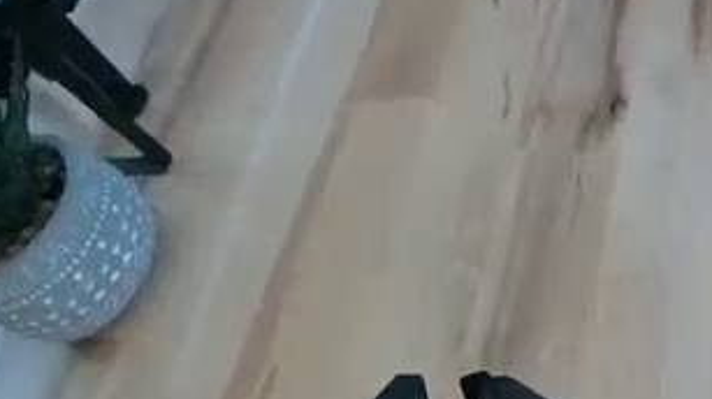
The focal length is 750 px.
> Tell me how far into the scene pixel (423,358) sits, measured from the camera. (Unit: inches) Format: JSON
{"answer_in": 11.9}
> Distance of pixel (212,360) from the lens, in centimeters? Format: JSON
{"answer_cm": 34.6}
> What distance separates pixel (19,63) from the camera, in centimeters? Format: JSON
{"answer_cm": 34.4}
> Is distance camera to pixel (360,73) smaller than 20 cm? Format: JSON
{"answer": false}
